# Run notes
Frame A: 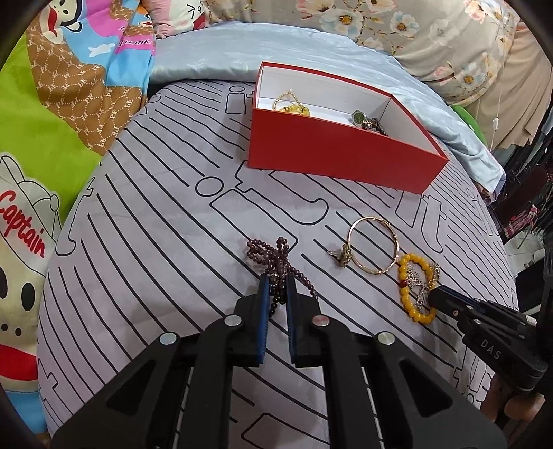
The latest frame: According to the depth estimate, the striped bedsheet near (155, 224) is 15.5 centimetres from the camera.
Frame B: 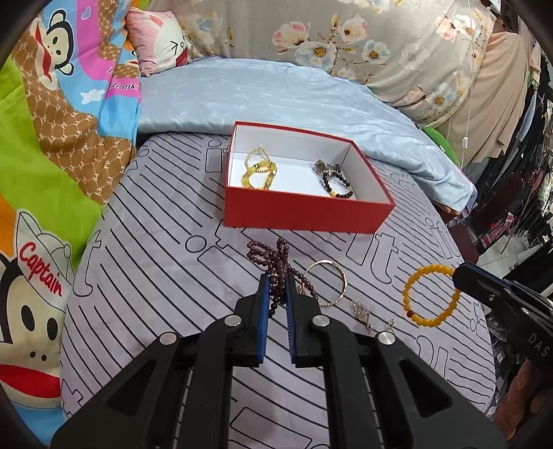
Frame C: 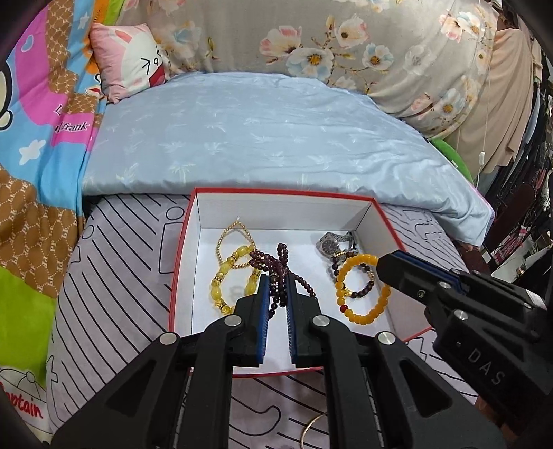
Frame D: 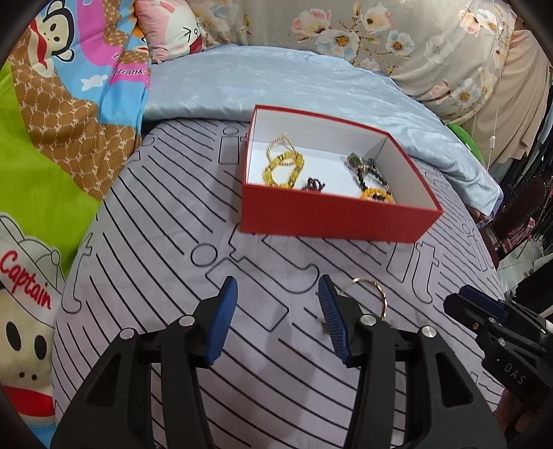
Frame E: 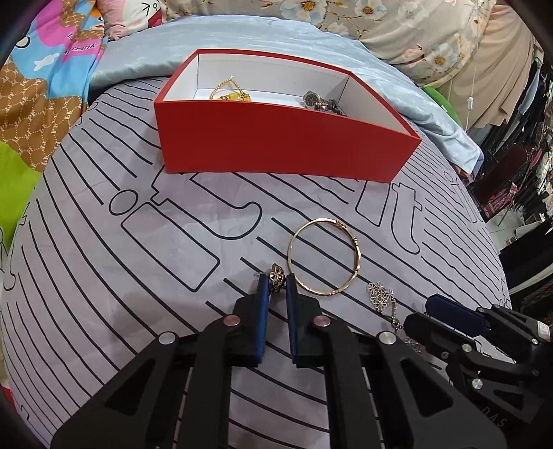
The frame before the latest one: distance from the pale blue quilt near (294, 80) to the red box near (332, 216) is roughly 49.6 centimetres
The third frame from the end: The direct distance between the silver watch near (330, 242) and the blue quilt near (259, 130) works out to 28.2 centimetres.
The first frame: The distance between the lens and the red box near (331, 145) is 18.0 centimetres.
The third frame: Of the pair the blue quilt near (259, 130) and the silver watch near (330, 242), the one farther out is the blue quilt.
